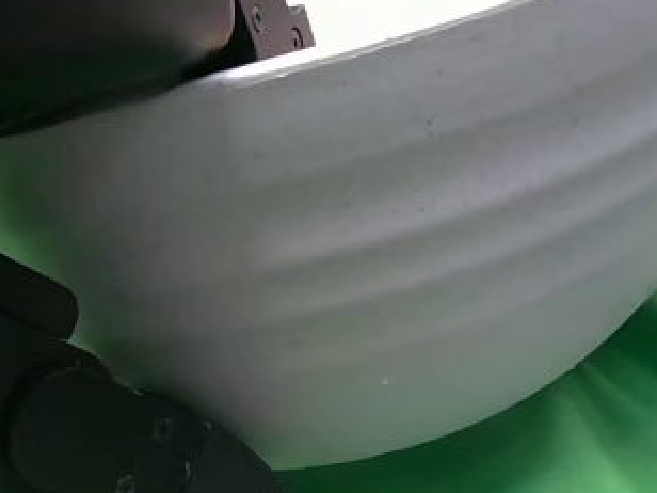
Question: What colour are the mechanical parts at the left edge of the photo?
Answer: Black or very dark

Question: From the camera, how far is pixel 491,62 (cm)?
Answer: 10.8

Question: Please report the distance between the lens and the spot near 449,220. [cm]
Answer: 12.2

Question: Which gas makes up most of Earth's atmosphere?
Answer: Nitrogen

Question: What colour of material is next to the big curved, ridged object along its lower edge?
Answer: Green

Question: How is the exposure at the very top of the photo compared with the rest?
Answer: The area at the very top is overexposed to nearly pure white, while the rest is much dimmer.

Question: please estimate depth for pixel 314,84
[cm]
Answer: 10.3

